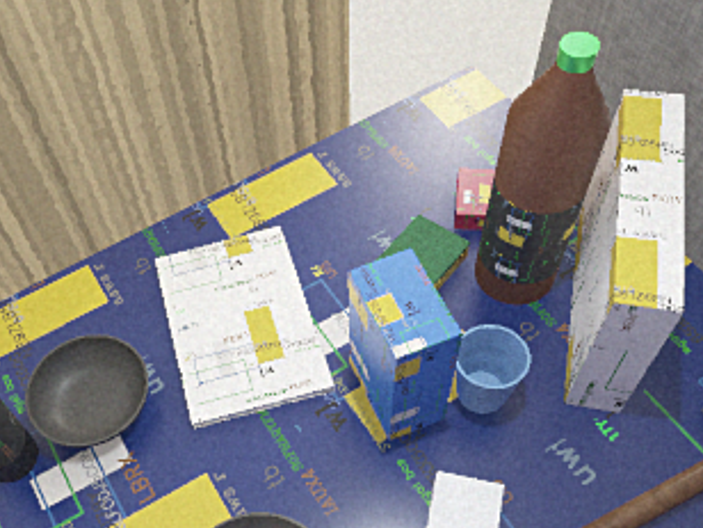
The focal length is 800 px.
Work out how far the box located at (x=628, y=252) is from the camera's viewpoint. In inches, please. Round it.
29 inches
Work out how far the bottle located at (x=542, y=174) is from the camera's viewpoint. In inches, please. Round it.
30 inches
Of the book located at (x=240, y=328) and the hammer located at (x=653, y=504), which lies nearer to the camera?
the hammer
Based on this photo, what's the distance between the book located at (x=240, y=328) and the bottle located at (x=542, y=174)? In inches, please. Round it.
14 inches
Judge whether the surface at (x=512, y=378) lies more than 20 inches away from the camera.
yes
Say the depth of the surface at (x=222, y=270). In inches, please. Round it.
37 inches
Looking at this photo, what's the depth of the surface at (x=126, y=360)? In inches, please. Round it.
34 inches
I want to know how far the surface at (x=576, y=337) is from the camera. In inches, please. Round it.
33 inches
